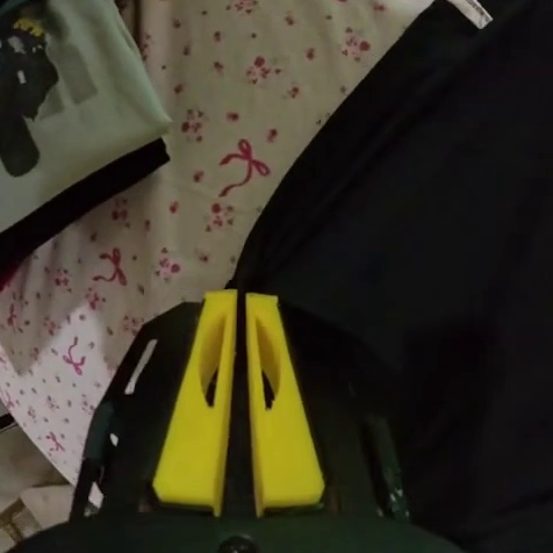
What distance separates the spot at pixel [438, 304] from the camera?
7.5 in.
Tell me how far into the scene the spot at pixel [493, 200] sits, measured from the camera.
6.4 in.
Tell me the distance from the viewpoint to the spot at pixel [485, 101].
6.1 in.
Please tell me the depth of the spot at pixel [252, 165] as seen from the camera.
7.7 in.
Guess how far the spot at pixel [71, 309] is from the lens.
9.7 in.
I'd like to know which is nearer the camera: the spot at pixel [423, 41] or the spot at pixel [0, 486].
The spot at pixel [423, 41].
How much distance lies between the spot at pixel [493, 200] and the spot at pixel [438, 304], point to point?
2.8 in.
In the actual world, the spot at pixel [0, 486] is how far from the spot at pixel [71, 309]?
63.2 in.
